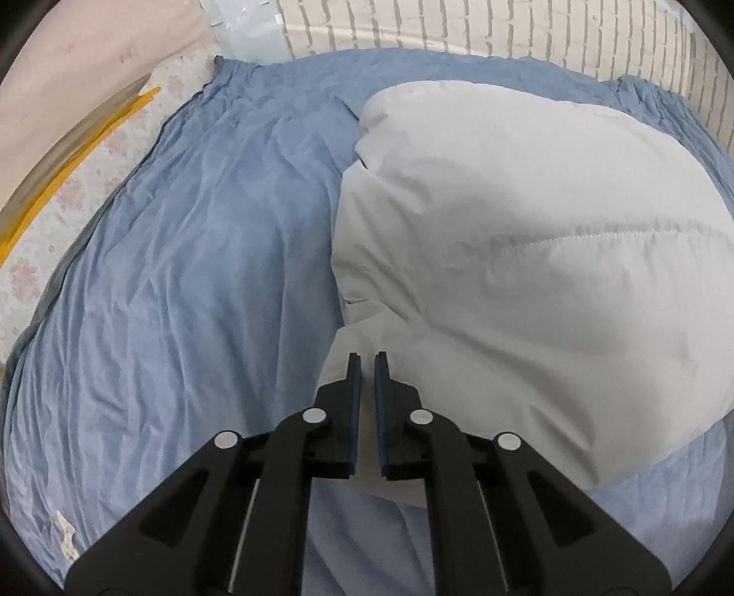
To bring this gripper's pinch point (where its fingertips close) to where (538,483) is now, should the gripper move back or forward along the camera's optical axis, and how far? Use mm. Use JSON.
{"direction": "back", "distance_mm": 79}

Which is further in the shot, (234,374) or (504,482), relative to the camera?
(234,374)

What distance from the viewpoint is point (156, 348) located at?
7.58 inches

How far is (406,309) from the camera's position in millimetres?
161

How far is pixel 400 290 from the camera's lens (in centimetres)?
16.4

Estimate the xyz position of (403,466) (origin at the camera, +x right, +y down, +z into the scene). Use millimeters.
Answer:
(10, 45, 66)

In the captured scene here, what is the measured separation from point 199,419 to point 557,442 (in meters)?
0.217

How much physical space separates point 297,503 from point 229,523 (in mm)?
20

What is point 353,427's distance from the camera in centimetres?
8.0

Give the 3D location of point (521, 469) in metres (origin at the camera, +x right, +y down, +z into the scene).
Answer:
(0.041, 0.045, 0.055)

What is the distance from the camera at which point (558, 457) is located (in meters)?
0.100

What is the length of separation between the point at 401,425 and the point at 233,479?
2.03 inches

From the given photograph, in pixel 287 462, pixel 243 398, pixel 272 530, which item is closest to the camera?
pixel 272 530

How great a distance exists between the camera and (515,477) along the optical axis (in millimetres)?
53

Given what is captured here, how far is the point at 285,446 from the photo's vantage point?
2.59 inches

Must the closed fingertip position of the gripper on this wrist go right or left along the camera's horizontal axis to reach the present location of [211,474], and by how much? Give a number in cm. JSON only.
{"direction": "left", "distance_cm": 3.8}

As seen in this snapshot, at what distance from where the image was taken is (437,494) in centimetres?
5.1

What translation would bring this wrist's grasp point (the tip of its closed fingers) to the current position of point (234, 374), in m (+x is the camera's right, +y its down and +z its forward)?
(-0.090, 0.020, 0.047)

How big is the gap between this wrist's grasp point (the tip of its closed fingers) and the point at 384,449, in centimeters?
6.0

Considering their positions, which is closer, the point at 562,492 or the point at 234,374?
the point at 562,492

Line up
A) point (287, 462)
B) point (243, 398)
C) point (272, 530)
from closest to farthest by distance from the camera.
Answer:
point (272, 530), point (287, 462), point (243, 398)

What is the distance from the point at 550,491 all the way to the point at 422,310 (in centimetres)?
11.8

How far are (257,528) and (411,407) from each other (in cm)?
6.3

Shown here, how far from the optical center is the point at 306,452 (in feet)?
0.218

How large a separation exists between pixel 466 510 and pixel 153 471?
0.711ft

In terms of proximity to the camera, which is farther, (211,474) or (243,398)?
(243,398)

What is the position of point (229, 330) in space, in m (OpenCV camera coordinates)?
(-0.101, 0.026, 0.195)
